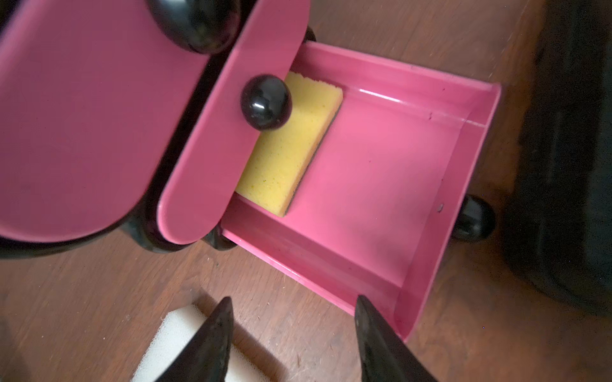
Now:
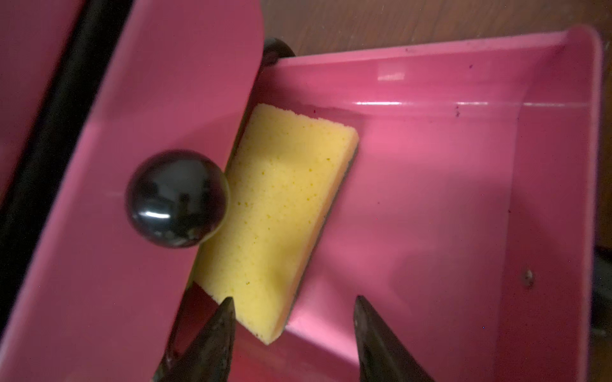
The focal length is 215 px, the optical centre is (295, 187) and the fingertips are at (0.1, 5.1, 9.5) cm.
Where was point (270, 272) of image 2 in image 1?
[280, 173]
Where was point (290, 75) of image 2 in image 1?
[312, 53]
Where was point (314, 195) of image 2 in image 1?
[313, 127]
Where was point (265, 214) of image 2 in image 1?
[279, 138]
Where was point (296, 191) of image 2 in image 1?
[301, 125]
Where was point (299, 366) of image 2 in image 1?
[288, 243]
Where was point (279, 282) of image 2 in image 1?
[287, 180]
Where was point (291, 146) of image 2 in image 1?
[300, 96]
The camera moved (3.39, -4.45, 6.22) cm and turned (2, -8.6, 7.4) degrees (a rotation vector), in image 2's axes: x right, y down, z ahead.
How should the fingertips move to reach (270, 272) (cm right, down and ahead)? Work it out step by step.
Match in image 1: (280, 173)
Lens distortion: small, but non-square pixels can throw off triangulation
Estimated depth: about 11.9 cm
Right of the camera: about -1.4 cm
Down from the camera: about 4.4 cm
Offset = (right, down, depth) - fingertips = (-1.4, 4.4, 11.9) - (0.1, 5.1, 9.5) = (-1.5, -0.7, 2.4) cm
Between the fingers? no
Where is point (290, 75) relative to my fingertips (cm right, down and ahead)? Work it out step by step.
Match in image 1: (312, 53)
Lens distortion: small, but non-square pixels can throw off triangulation
Estimated depth: about 13.7 cm
Right of the camera: about -0.3 cm
Down from the camera: about -6.6 cm
Offset = (right, down, depth) - fingertips = (-0.3, -6.6, 13.7) - (0.1, 5.1, 9.5) = (-0.4, -11.7, 4.2) cm
Between the fingers? no
